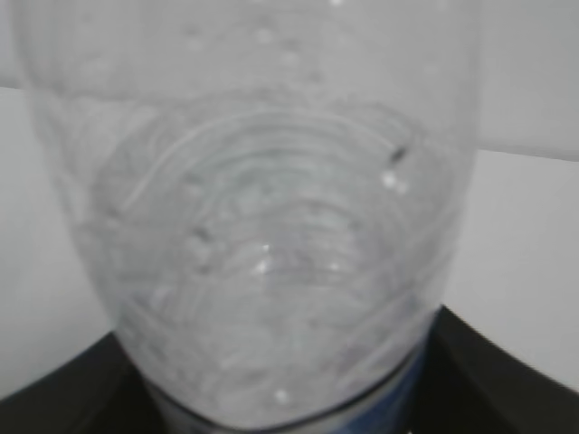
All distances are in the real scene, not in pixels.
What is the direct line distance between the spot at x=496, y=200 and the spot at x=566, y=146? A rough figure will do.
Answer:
11 cm
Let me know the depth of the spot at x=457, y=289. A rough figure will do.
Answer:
34 cm
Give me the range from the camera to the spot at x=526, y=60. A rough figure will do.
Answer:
40 cm
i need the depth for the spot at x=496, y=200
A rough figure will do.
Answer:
42 cm
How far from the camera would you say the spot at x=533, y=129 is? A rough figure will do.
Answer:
45 cm
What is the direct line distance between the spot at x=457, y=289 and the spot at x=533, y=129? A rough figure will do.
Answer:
21 cm
